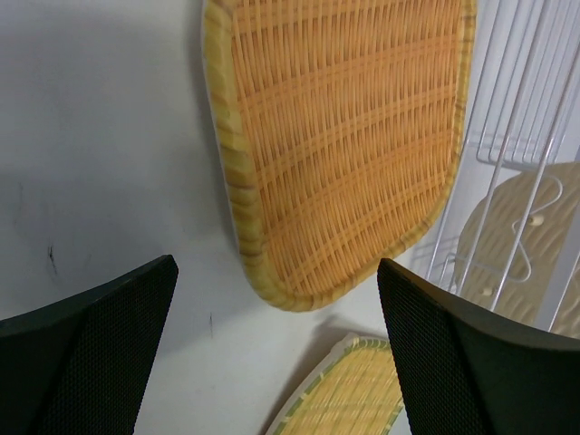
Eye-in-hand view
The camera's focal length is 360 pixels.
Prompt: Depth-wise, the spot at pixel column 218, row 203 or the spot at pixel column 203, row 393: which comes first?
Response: the spot at pixel column 218, row 203

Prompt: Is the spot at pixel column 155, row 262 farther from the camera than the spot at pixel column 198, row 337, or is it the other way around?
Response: the spot at pixel column 198, row 337

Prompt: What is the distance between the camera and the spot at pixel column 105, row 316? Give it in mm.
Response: 94 millimetres

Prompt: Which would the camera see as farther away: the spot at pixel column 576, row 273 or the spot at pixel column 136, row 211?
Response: the spot at pixel column 576, row 273

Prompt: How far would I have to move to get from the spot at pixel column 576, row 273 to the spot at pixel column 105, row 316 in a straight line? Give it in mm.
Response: 275 millimetres

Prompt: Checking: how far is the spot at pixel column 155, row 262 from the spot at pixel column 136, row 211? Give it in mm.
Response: 22 millimetres

